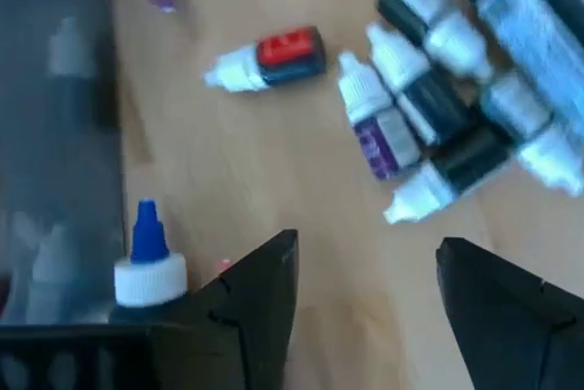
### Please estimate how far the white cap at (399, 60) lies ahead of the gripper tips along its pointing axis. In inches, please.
about 1.7 inches

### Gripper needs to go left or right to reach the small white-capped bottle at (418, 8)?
right

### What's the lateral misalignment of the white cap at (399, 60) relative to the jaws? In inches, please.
0.5 inches to the right

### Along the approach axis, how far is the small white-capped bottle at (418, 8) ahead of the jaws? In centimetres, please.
about 4.5 centimetres

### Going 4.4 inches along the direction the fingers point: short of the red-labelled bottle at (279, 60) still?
no

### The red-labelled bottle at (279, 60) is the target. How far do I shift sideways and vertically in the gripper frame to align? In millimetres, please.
31 millimetres to the left / 50 millimetres up

